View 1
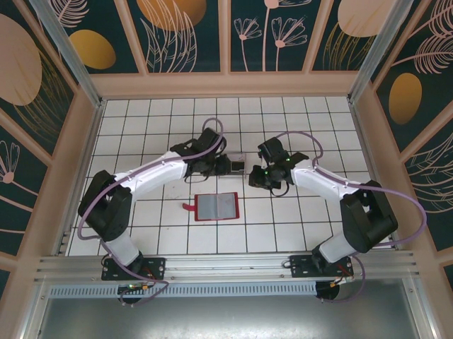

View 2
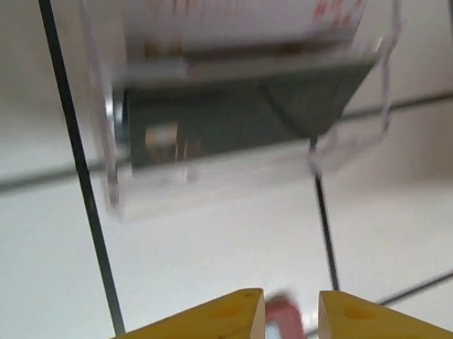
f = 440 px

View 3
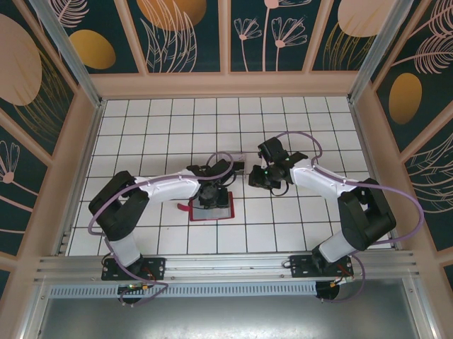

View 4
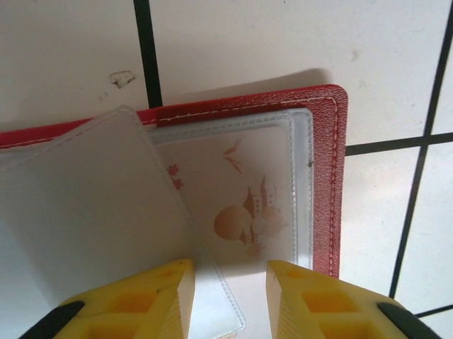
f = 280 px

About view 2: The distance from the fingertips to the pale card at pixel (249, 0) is 9.6 centimeters.
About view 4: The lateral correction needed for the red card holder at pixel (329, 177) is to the right.
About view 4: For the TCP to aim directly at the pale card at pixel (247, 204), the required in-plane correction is 0.6 centimeters to the right and 2.3 centimeters up.
